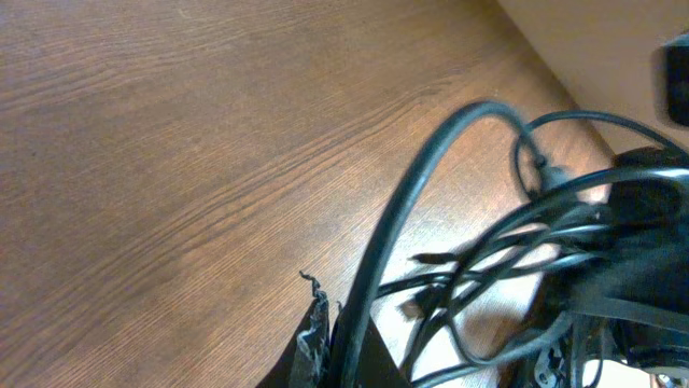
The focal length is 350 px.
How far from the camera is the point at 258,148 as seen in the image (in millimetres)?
354

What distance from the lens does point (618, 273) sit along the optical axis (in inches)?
6.22

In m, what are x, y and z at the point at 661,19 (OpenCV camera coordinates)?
(0.586, -0.324, 0.643)

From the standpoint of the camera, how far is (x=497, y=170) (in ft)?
1.793

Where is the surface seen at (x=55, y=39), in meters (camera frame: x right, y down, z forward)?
(-0.248, -0.133, 0.296)

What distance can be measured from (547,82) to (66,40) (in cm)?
83.5

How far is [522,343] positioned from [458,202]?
0.618ft

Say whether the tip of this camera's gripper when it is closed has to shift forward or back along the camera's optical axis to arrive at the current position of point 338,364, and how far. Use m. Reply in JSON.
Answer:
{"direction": "back", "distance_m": 0.025}

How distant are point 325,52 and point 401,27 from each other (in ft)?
0.583

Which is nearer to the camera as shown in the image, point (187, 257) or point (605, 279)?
point (605, 279)

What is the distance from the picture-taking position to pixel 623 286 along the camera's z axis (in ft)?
0.521

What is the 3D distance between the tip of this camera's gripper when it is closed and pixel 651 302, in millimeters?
155

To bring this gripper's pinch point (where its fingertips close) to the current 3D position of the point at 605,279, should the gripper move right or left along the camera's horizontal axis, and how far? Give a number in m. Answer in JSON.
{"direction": "right", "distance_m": 0.121}

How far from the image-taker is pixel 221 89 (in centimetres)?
35.8

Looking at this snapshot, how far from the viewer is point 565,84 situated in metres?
0.790

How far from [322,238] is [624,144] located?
794 millimetres

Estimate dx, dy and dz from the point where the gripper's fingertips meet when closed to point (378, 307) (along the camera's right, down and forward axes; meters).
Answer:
(0.034, 0.081, 0.259)

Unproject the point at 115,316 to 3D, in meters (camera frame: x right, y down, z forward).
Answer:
(-0.164, 0.087, 0.247)

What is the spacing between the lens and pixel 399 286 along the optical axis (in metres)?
0.376

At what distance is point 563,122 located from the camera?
2.394 ft

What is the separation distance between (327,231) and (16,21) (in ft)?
1.046

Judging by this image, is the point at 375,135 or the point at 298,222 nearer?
the point at 298,222

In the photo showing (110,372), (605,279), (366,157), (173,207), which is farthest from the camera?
(366,157)

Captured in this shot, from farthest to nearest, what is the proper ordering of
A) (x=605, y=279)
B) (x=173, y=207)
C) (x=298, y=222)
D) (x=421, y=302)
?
(x=421, y=302) > (x=298, y=222) > (x=173, y=207) > (x=605, y=279)

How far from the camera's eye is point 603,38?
70.8 centimetres

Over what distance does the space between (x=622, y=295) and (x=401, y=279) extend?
0.234 m

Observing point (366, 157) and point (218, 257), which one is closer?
point (218, 257)
